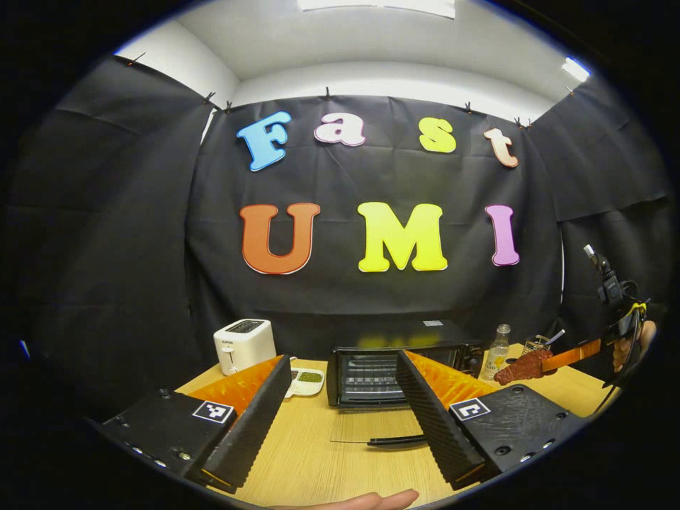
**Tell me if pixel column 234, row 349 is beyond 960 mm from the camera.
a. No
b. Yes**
a

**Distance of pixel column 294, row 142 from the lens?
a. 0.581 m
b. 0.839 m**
b

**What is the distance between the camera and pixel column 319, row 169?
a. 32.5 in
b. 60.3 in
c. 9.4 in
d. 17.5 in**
a

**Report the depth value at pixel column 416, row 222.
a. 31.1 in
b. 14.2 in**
a

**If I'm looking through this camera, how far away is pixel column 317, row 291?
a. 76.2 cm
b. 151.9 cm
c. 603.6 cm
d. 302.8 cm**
a

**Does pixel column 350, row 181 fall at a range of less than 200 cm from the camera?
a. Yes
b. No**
a

